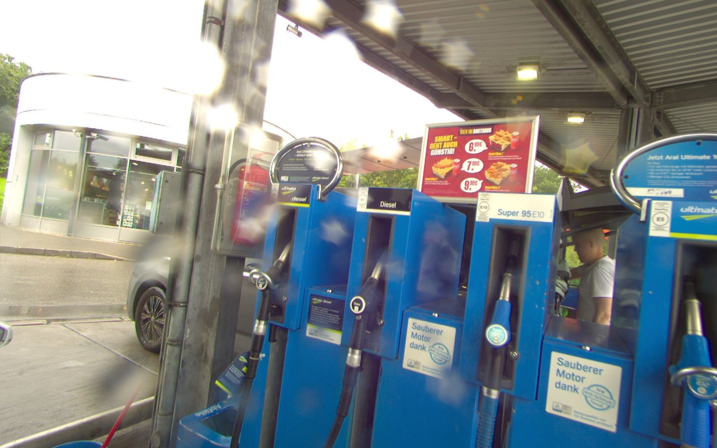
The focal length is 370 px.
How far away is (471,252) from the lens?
5.71 feet

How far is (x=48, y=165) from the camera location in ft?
47.3

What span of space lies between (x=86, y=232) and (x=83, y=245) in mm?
2715

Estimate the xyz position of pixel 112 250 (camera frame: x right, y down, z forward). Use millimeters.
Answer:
(-7130, 464, 10605)

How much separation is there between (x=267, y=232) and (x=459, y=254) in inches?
38.3

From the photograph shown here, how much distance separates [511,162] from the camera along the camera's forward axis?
1.35m

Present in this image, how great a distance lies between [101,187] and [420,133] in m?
20.0

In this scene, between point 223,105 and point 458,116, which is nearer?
point 458,116

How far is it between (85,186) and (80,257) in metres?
5.03

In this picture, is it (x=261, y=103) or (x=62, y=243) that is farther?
(x=62, y=243)

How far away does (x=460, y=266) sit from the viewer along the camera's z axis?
5.43 ft

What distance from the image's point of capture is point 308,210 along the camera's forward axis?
4.70 feet

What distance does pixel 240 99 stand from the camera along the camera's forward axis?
79.0 inches

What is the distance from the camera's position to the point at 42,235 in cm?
1219

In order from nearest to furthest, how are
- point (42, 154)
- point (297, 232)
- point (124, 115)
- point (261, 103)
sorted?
point (297, 232) < point (261, 103) < point (124, 115) < point (42, 154)

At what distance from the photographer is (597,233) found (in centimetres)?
251

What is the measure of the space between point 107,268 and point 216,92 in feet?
27.7

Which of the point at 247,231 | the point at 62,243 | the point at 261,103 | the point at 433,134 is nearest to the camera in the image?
the point at 433,134

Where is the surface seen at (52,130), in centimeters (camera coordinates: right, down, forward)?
(-1112, -362, 1332)

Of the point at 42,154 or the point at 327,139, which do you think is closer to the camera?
the point at 327,139

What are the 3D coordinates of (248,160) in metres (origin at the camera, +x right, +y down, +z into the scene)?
(-0.58, -0.36, 1.90)

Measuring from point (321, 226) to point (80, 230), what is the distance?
1507 centimetres

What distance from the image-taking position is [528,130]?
1185 mm
